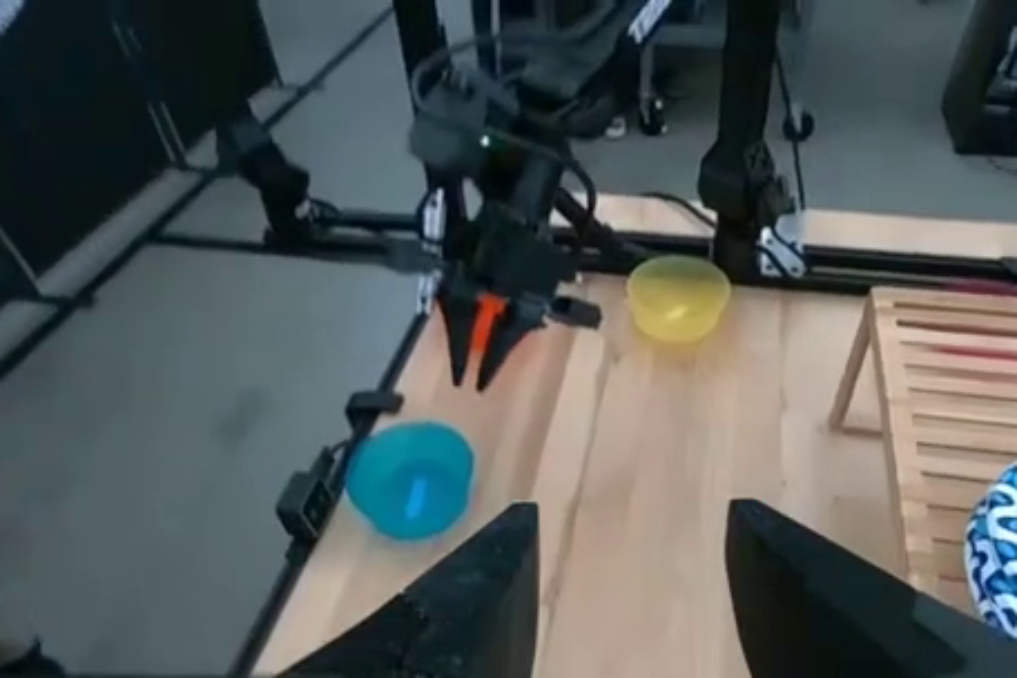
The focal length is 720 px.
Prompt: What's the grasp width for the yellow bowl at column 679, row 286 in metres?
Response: 0.113 metres

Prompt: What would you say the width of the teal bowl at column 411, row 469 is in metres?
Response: 0.113 metres

